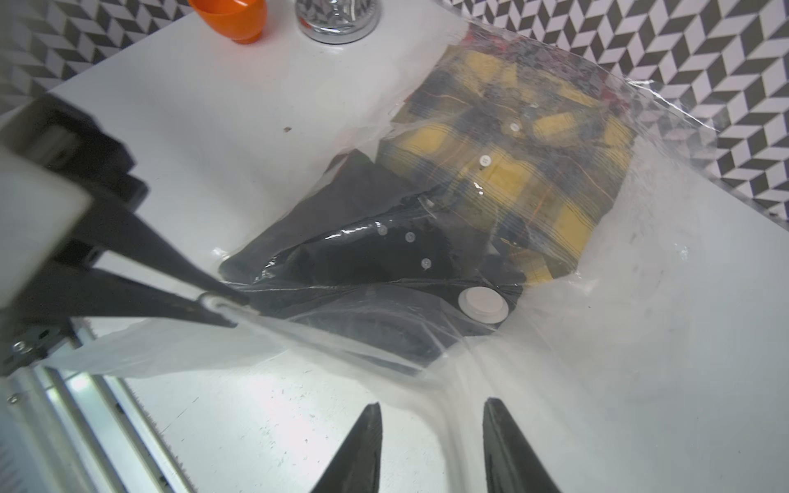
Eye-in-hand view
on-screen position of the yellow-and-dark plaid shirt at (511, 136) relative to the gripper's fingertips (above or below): Above.
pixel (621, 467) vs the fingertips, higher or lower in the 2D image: Lower.
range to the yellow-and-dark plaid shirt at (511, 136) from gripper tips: 33 cm.
